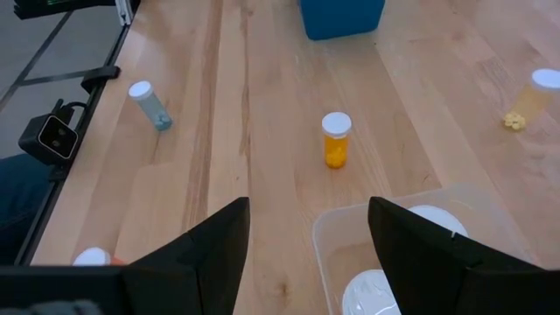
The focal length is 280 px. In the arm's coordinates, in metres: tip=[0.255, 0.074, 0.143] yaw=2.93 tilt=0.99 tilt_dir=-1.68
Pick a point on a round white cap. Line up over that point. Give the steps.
Round white cap: at (545, 77)
Spot straight below the gripper: (324, 288)
Error right in the picture ~ 0.212 m
Error up in the picture ~ 0.157 m
Picture right, in the arm's axes = (cos(yaw), sin(yaw)) = (cos(2.93), sin(2.93)) = (-0.978, 0.210)
Picture up, in the arm's axes = (-sin(yaw), cos(yaw)) = (-0.210, -0.978)
Move = error right * picture right + error up * picture up = 0.212 * (-0.978, 0.210) + 0.157 * (-0.210, -0.978) = (-0.240, -0.109) m
New position = tip + move = (0.255, 0.074) + (-0.240, -0.109) = (0.015, -0.035) m
Length of the move = sqrt((-0.240)**2 + (-0.109)**2) = 0.264 m
Lined up before moving (within 0.02 m)? 0.264 >= 0.02, so no
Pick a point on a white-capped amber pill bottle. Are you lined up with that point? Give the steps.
White-capped amber pill bottle: at (337, 122)
Spot straight below the gripper: (324, 288)
Error right in the picture ~ 0.024 m
Error up in the picture ~ 0.127 m
Picture right, in the arm's axes = (cos(yaw), sin(yaw)) = (cos(2.93), sin(2.93)) = (-0.978, 0.210)
Picture up, in the arm's axes = (-sin(yaw), cos(yaw)) = (-0.210, -0.978)
Move = error right * picture right + error up * picture up = 0.024 * (-0.978, 0.210) + 0.127 * (-0.210, -0.978) = (-0.050, -0.119) m
New position = tip + move = (0.255, 0.074) + (-0.050, -0.119) = (0.205, -0.045) m
Length of the move = sqrt((-0.050)**2 + (-0.119)**2) = 0.129 m
Lined up (within 0.02 m)? 0.129 >= 0.02, so no
